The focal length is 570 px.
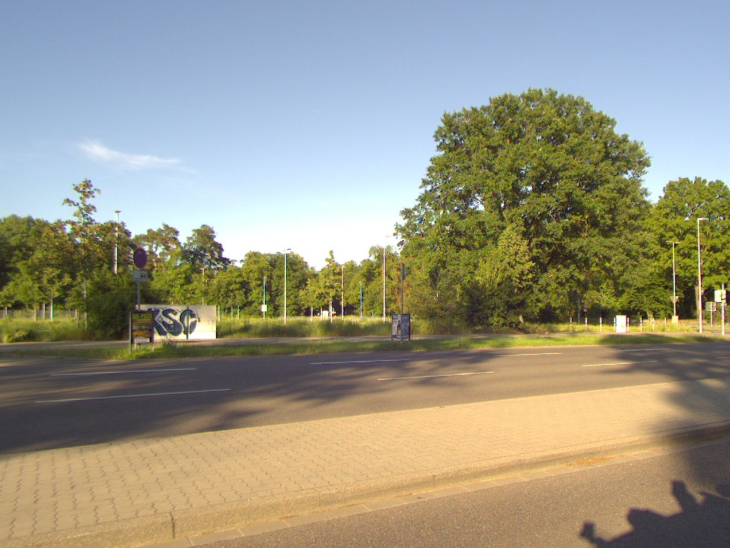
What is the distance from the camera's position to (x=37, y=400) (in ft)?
26.6

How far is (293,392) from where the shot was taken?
9.06 metres

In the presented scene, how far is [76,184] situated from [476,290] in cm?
2108

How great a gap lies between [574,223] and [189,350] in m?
42.9

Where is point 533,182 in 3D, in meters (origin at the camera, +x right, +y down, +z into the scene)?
(13.48, -7.02, 45.21)

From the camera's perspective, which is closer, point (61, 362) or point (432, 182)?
point (61, 362)

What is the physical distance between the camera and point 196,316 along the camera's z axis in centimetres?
2414

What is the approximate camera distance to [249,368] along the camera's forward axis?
40.5ft

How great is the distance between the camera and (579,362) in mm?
13670

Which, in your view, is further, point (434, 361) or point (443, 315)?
point (443, 315)

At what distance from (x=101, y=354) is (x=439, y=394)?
34.8 feet

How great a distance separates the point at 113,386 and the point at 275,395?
113 inches

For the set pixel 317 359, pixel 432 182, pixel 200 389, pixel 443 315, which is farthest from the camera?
pixel 432 182

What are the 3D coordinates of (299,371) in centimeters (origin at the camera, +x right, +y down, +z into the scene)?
(-134, 194, 1164)

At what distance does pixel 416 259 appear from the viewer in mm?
46987

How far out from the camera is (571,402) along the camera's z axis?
7.29 metres

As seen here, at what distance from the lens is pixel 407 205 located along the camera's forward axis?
52.2 meters

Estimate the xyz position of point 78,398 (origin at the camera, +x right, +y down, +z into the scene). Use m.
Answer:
(-4.22, 1.77, 8.37)

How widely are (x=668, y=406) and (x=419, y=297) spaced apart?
85.6 ft

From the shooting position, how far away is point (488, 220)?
144ft

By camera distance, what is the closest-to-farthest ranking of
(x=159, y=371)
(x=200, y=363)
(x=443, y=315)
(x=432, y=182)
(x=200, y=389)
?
(x=200, y=389), (x=159, y=371), (x=200, y=363), (x=443, y=315), (x=432, y=182)

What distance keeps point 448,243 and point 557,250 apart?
11.9 metres

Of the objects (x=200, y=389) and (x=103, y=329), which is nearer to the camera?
(x=200, y=389)
